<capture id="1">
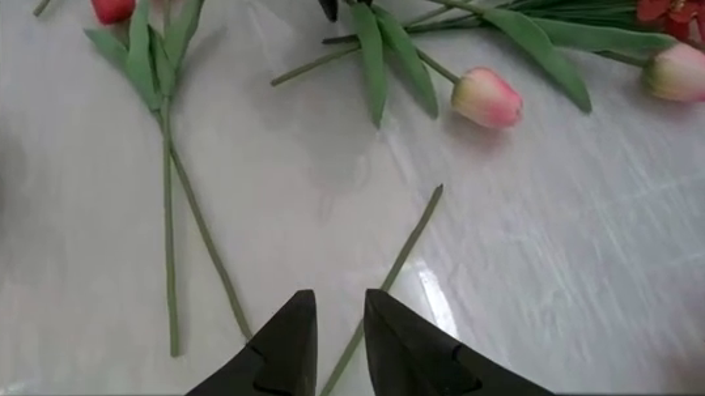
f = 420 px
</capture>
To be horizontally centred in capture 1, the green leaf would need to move left.
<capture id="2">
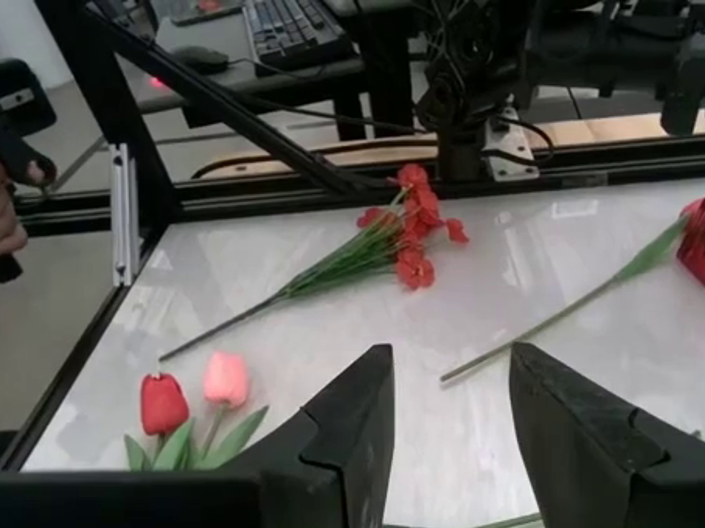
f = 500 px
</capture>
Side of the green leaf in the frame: left.
